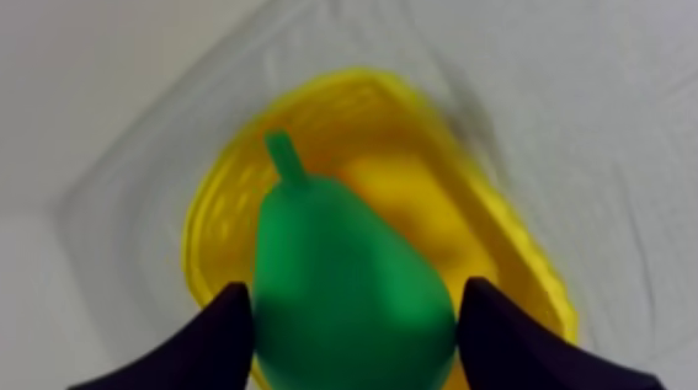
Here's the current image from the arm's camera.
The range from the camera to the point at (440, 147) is 9.4 inches.
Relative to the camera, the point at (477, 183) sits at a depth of 9.2 inches.
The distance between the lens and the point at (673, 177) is 11.2 inches.
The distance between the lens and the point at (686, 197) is 11.1 inches.
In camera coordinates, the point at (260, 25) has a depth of 16.0 inches.
